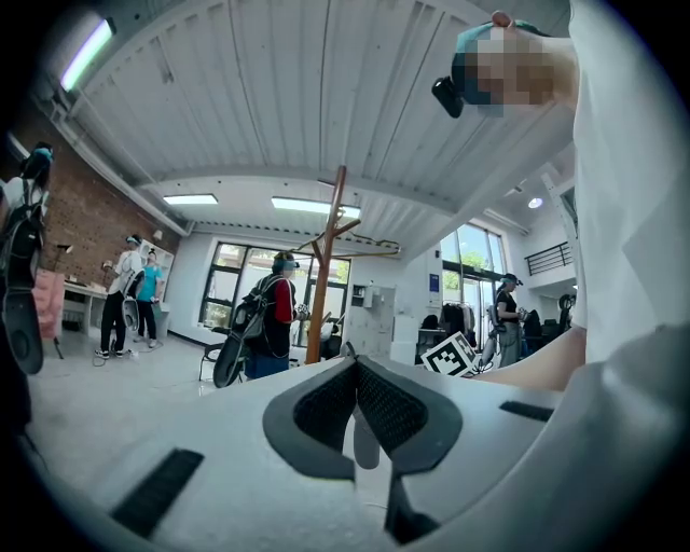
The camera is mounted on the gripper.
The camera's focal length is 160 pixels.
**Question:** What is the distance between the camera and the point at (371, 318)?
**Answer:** 315.0 cm or so.

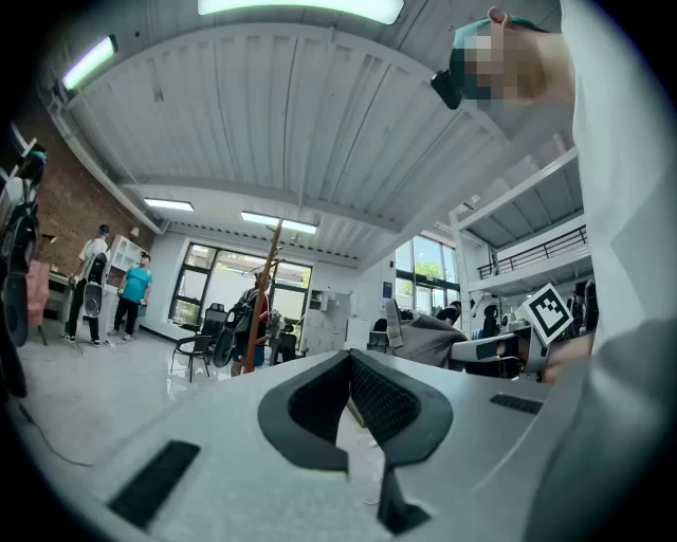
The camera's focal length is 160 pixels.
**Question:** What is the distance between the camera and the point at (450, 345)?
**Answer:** 20.0 cm or so.

